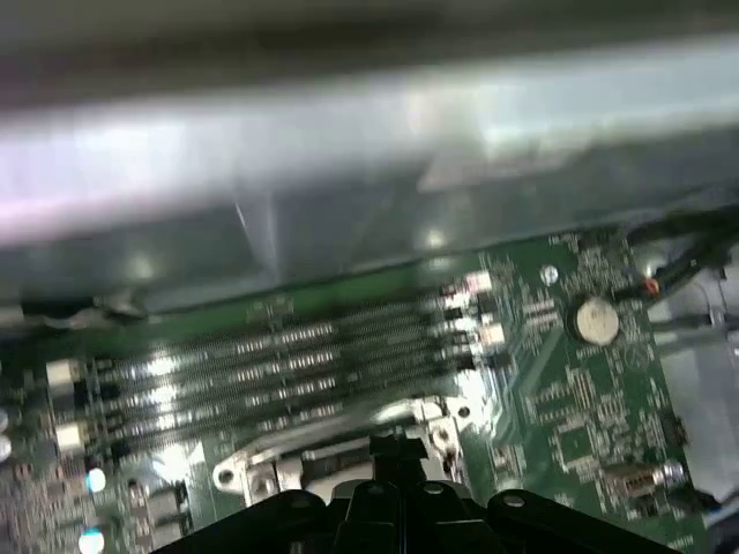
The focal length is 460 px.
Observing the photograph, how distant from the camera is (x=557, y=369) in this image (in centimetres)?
19.6

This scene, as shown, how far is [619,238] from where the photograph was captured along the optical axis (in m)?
0.21

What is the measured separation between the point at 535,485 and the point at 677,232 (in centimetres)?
14.9

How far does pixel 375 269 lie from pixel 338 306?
0.02 meters

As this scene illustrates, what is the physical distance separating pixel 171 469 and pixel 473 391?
4.73 inches

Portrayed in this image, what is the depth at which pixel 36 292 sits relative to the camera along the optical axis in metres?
0.12

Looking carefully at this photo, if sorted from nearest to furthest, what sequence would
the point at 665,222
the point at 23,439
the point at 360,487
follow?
the point at 360,487 < the point at 23,439 < the point at 665,222

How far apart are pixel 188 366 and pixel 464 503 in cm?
11.2

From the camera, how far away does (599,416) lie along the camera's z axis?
19.8cm

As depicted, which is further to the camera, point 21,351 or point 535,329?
point 535,329

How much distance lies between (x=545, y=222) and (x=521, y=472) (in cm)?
10.3

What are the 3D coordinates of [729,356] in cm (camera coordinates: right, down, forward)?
(18.1, 3.7, 22.7)

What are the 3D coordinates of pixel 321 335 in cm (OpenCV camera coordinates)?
(-1.9, 2.1, 18.0)

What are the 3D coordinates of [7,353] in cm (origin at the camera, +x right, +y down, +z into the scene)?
(-13.0, 2.5, 16.2)

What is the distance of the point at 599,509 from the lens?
0.19 m

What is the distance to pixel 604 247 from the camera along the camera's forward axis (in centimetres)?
20.7

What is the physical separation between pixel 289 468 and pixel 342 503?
2.52 inches

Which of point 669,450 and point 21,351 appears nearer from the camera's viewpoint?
point 21,351

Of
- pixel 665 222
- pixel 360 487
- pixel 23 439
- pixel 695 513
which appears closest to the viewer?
pixel 360 487

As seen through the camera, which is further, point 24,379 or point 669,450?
point 669,450

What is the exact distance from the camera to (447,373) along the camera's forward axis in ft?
0.61

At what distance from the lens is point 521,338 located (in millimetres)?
195

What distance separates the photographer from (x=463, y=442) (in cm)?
18.5
